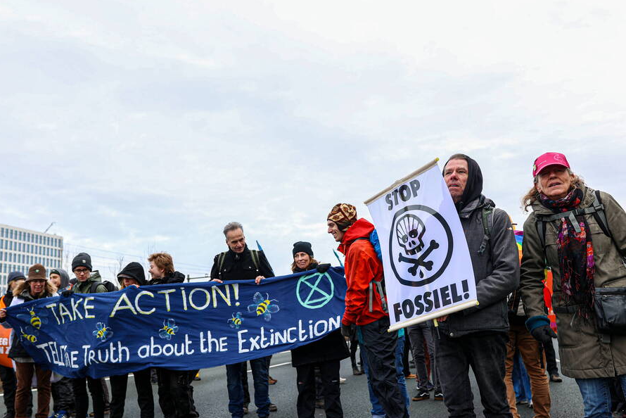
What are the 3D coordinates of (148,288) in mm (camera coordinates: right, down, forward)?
(-1947, 944, 6186)

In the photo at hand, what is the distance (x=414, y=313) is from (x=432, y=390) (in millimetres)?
4553

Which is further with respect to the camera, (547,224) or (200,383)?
(200,383)

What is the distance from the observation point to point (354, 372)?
34.8 ft

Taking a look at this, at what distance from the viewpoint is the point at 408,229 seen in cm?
384

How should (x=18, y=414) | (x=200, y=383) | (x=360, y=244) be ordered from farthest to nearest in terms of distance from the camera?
(x=200, y=383) > (x=18, y=414) > (x=360, y=244)

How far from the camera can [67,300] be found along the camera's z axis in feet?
21.2

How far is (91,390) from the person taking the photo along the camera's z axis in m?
6.17

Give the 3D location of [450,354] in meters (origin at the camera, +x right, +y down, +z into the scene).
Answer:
(0.93, 0.98, 3.52)

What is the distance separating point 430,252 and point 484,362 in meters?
0.79

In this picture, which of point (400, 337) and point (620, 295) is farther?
point (400, 337)

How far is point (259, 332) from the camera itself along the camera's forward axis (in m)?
6.01

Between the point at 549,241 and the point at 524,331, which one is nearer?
the point at 549,241

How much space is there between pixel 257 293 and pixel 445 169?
10.3ft

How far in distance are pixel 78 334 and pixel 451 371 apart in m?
4.70

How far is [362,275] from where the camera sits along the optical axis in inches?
186

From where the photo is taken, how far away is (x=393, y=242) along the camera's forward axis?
395 centimetres

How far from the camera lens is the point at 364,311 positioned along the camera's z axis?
4752mm

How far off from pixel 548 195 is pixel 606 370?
107 cm

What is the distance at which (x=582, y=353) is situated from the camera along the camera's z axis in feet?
10.1

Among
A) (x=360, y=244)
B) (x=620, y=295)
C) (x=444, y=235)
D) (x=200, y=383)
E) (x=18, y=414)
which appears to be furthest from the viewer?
(x=200, y=383)

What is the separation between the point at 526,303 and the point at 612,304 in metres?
0.54

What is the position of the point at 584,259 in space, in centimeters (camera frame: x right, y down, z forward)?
(159, 30, 310)
